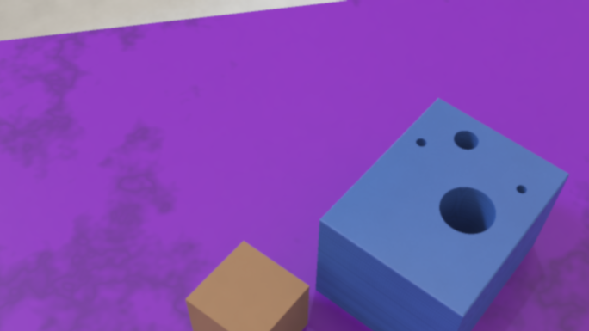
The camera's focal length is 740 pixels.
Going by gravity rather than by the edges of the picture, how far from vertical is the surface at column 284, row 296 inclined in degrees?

90

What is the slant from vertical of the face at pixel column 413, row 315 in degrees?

0

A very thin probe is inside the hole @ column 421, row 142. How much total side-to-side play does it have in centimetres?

0.5

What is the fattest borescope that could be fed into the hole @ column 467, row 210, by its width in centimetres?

2.3

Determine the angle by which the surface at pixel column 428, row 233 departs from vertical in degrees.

90

